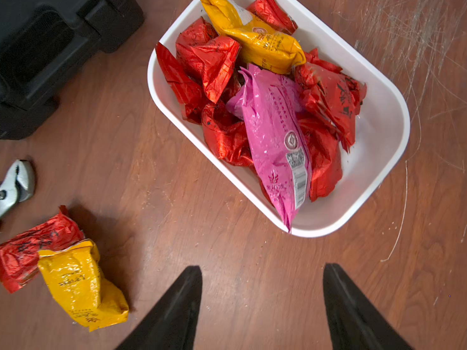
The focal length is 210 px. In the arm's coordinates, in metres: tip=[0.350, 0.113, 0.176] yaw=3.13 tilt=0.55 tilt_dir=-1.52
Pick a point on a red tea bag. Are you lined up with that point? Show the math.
Red tea bag: pixel (30, 247)
Where the gripper would land: (269, 214)
Error right in the picture: about -0.287 m
Error up in the picture: about -0.039 m
Picture right, in the arm's axes = (cos(yaw), sin(yaw)) = (cos(3.13), sin(3.13)) = (-1.000, 0.012)
Picture up, in the arm's axes = (-sin(yaw), cos(yaw)) = (-0.012, -1.000)
Move = error right * picture right + error up * picture up = -0.287 * (-1.000, 0.012) + (-0.039) * (-0.012, -1.000) = (0.287, 0.036) m
Target = tip + move = (0.350, 0.113) + (0.287, 0.036) = (0.637, 0.149) m
Distance to move = sqrt(0.287^2 + 0.036^2) = 0.289 m
Lined up (within 0.02 m)? 0.289 >= 0.02, so no
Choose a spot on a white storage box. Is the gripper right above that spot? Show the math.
White storage box: pixel (380, 129)
Where the gripper would land: (269, 214)
Error right in the picture: about 0.120 m
Error up in the picture: about 0.092 m
Picture right, in the arm's axes = (cos(yaw), sin(yaw)) = (cos(3.13), sin(3.13)) = (-1.000, 0.012)
Picture up, in the arm's axes = (-sin(yaw), cos(yaw)) = (-0.012, -1.000)
Move = error right * picture right + error up * picture up = 0.120 * (-1.000, 0.012) + 0.092 * (-0.012, -1.000) = (-0.121, -0.091) m
Target = tip + move = (0.350, 0.113) + (-0.121, -0.091) = (0.229, 0.022) m
Distance to move = sqrt((-0.121)^2 + (-0.091)^2) = 0.151 m
Lined up (within 0.02 m)? 0.151 >= 0.02, so no
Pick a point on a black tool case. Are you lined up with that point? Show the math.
Black tool case: pixel (37, 37)
Where the gripper would land: (269, 214)
Error right in the picture: about -0.260 m
Error up in the picture: about 0.184 m
Picture right, in the arm's axes = (cos(yaw), sin(yaw)) = (cos(3.13), sin(3.13)) = (-1.000, 0.012)
Picture up, in the arm's axes = (-sin(yaw), cos(yaw)) = (-0.012, -1.000)
Move = error right * picture right + error up * picture up = -0.260 * (-1.000, 0.012) + 0.184 * (-0.012, -1.000) = (0.258, -0.187) m
Target = tip + move = (0.350, 0.113) + (0.258, -0.187) = (0.608, -0.074) m
Distance to move = sqrt(0.258^2 + (-0.187)^2) = 0.319 m
Lined up (within 0.02 m)? 0.319 >= 0.02, so no
